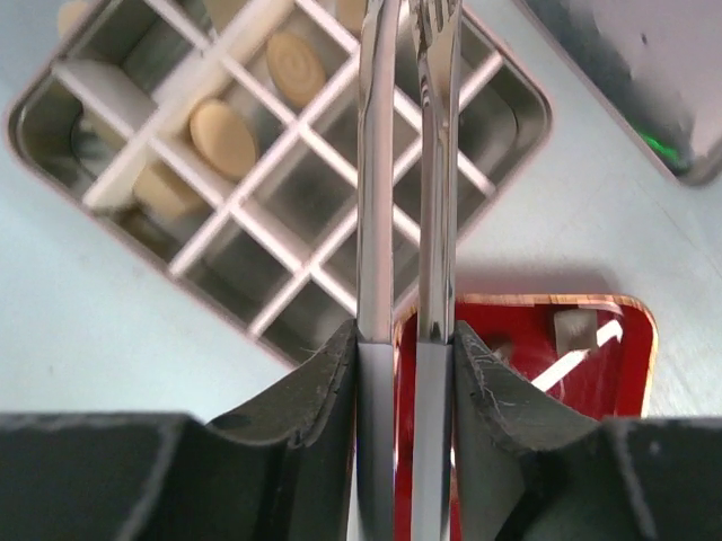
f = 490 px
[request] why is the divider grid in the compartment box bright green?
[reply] it isn't green, the divider grid is a whitish, pale pinkish colour.
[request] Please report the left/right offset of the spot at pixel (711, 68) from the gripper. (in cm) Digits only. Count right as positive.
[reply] +18.5
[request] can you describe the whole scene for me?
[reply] a gripper with two long shiny metal prongs reaches over a pale tabletop. under it is a grey box split into compartments, some holding tan round or blocky pieces, and a red tray with a few small things in it. part of another grey container shows at the top right.
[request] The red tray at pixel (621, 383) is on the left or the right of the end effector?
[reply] right
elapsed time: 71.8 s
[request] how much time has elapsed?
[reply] 71.8 seconds
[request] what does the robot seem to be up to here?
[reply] it looks like small items are being sorted or moved between the containers with a tong-like gripper.
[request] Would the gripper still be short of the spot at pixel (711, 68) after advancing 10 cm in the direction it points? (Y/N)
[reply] Y
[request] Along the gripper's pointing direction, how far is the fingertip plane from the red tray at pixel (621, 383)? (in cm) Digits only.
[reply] 6.6
